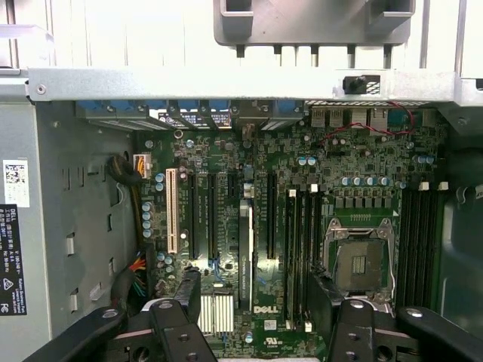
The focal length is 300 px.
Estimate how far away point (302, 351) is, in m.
0.329
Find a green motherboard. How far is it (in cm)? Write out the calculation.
Location: (264, 207)
Endpoints: (144, 232), (399, 236)
Apparent span = √((399 − 144)² + (236 − 232)²) = 255 px
Physical span ≈ 26.9 cm
Distance = focal length × physical span ÷ apparent span = 300 × 26.9 ÷ 255 = 31.6 cm
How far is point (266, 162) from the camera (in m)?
0.307
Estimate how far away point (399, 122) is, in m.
0.301
